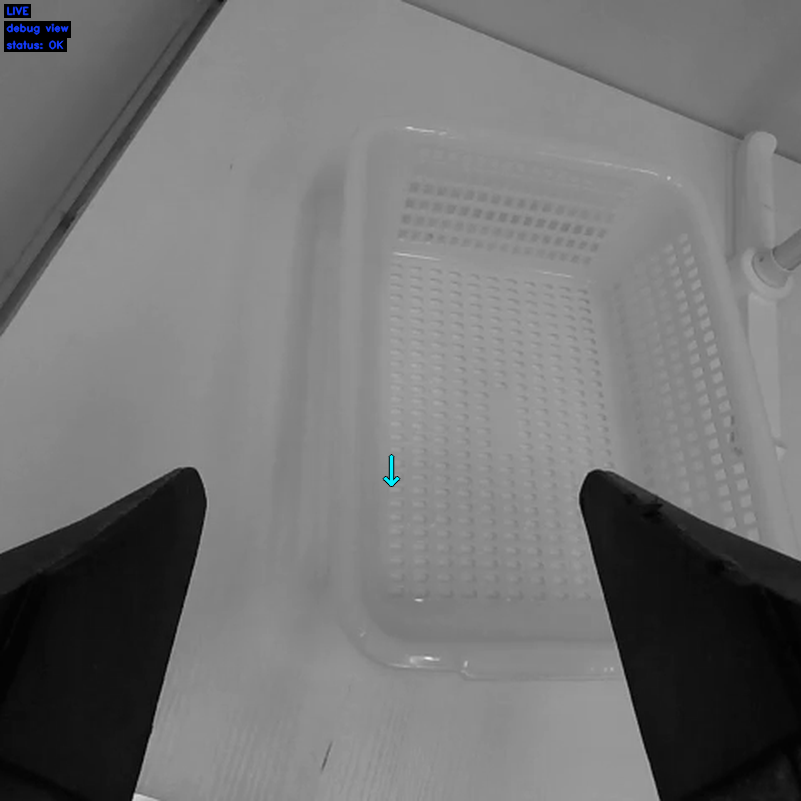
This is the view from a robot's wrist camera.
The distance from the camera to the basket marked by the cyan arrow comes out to 17 inches.
